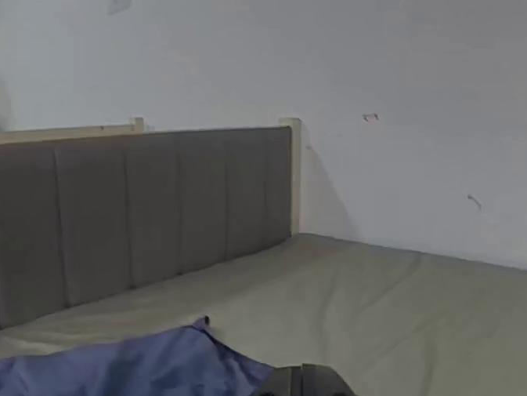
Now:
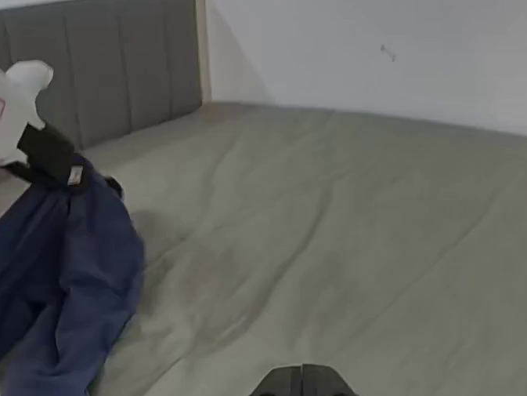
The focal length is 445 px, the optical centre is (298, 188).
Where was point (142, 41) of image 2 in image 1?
[244, 173]
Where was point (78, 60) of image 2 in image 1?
[186, 187]
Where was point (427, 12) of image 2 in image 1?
[512, 163]
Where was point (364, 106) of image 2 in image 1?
[448, 248]
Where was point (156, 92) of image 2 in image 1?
[252, 222]
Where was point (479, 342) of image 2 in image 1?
out of view
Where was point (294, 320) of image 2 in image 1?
out of view
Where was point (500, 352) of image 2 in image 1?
out of view
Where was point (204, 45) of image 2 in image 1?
[296, 177]
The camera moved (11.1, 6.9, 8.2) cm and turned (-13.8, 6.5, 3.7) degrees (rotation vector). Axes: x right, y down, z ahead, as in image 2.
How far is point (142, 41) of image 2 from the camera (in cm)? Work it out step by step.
In image 1: (244, 173)
Lens distortion: too large to triangulate
Depth ≈ 109.8 cm
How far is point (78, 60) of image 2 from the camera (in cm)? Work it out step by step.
In image 1: (186, 187)
Lens distortion: too large to triangulate
Depth ≈ 93.2 cm
